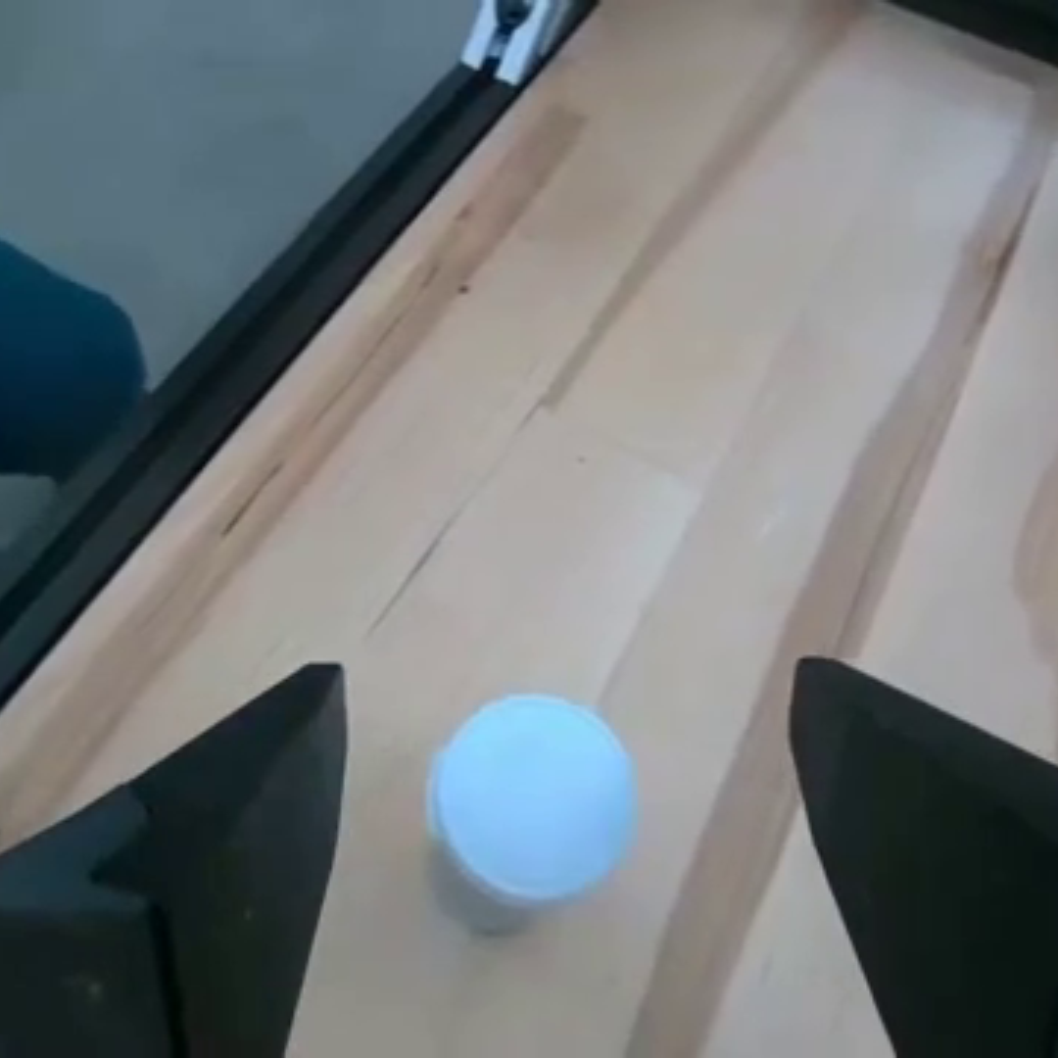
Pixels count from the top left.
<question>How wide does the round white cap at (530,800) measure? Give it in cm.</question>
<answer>2.5 cm</answer>
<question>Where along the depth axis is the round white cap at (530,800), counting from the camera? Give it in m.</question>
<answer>0.119 m from the camera.</answer>
